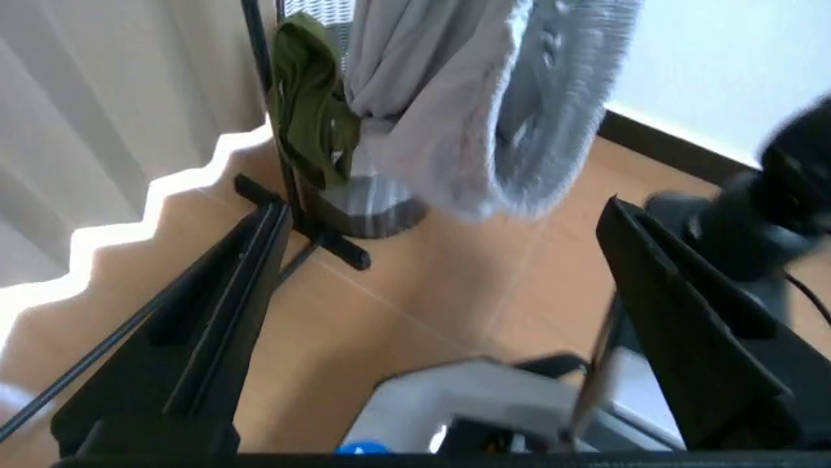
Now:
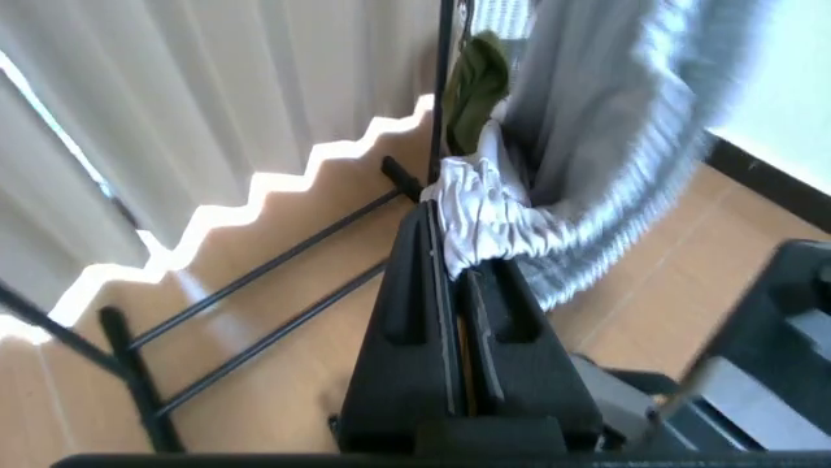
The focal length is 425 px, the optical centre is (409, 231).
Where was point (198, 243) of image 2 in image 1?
[5, 336]
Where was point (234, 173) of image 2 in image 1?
[35, 242]
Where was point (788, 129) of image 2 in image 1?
[624, 78]
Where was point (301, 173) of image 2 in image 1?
[139, 218]
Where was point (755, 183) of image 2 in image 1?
[608, 134]
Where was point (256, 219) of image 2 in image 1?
[86, 286]
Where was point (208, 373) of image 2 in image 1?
out of view
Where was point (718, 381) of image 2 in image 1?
[623, 378]
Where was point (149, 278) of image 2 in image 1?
out of view
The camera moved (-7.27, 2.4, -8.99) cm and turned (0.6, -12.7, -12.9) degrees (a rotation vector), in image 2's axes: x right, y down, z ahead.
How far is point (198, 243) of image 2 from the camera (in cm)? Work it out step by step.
In image 1: (5, 336)
Lens distortion: small
Corrected for the turn = (5, 336) rotated by (-0.6, 12.7, 12.9) degrees = (144, 255)
Parallax in x = 144 - 198 = -54 px
Pixels from centre = 144 - 409 = -265 px
Depth = (focal length * move right - pixels from centre * move ahead) / parallax = (425 * (-7.27) - (-265) * (-8.99)) / (-54) = (-3089.75 - 2382.35) / (-54) = -5472.1 / (-54) = 101.3 cm
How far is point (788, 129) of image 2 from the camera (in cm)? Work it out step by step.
In image 1: (624, 78)
Lens distortion: small
Corrected for the turn = (624, 78) rotated by (-0.6, 12.7, 12.9) degrees = (794, 130)
Parallax in x = 794 - 788 = 6 px, too small to triangulate
Estimated depth ≈ 105.4 cm
